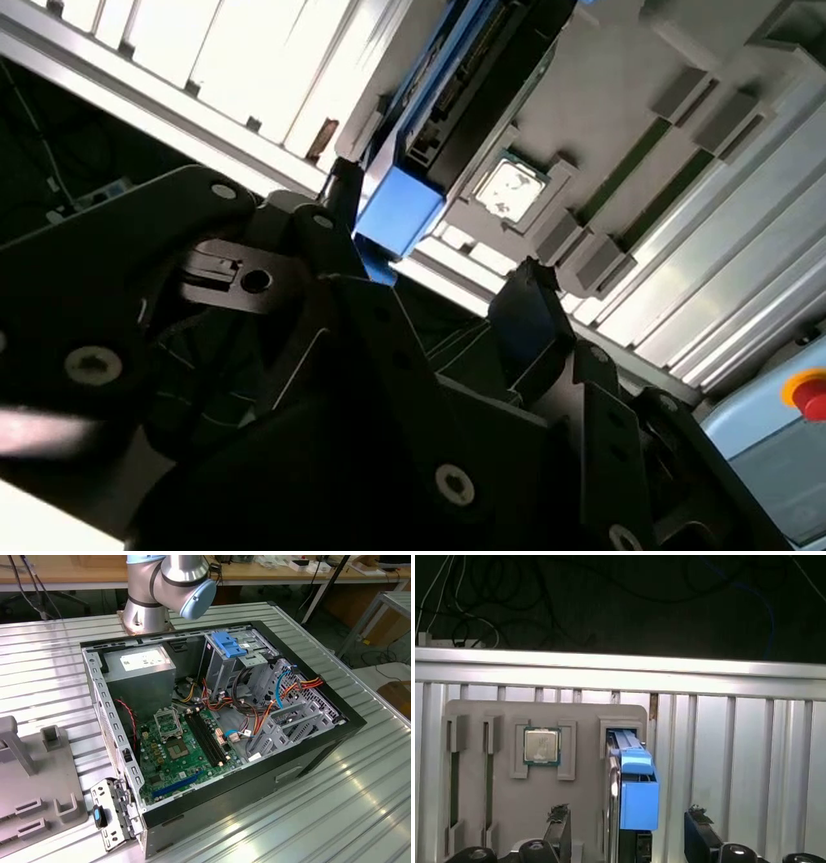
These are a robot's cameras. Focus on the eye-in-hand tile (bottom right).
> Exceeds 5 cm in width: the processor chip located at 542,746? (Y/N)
N
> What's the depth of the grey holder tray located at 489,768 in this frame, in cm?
The grey holder tray located at 489,768 sits about 32 cm away.
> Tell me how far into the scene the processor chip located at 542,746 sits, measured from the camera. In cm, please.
32 cm.
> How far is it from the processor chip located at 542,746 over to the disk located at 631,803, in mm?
Estimated: 158 mm.
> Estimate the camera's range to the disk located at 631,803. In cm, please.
It's 17 cm away.
